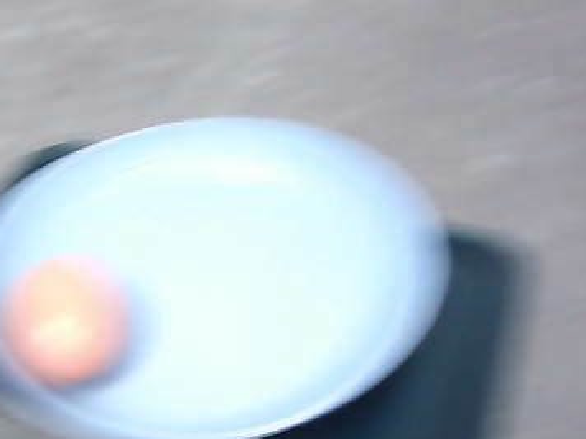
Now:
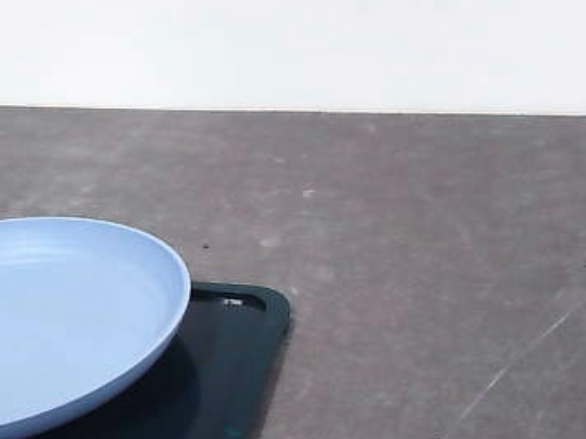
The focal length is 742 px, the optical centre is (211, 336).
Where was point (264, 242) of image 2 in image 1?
[493, 157]
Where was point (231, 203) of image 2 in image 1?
[449, 92]
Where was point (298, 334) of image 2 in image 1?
[539, 304]
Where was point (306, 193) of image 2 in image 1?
[542, 84]
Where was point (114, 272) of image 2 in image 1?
[331, 203]
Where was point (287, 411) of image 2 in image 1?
[533, 416]
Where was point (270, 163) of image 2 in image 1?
[494, 31]
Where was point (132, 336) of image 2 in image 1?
[357, 297]
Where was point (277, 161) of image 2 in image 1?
[502, 29]
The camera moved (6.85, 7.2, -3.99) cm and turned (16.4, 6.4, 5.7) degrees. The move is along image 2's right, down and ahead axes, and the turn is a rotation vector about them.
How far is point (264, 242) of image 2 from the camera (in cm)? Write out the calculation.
In image 1: (493, 157)
Lens distortion: small
With the camera's turn undone = (493, 157) rotated by (-16.4, -6.4, -5.7) degrees = (387, 354)
Disparity in x = 387 - 264 = 123 px
Pixels from centre = 387 - 211 = 176 px
Depth = (focal length × move right - pixels from centre × move ahead) / disparity = (742 × 6.85 - 176 × (-3.99)) / 123 = (5082.7 - (-702.24)) / 123 = 5784.94 / 123 = 47.0 cm
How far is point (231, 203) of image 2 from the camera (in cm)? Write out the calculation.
In image 1: (449, 92)
Lens distortion: small
With the camera's turn undone = (449, 92) rotated by (-16.4, -6.4, -5.7) degrees = (337, 299)
Disparity in x = 337 - 231 = 106 px
Pixels from centre = 337 - 211 = 126 px
Depth = (focal length × move right - pixels from centre × move ahead) / disparity = (742 × 6.85 - 126 × (-3.99)) / 106 = (5082.7 - (-502.74)) / 106 = 5585.44 / 106 = 52.7 cm
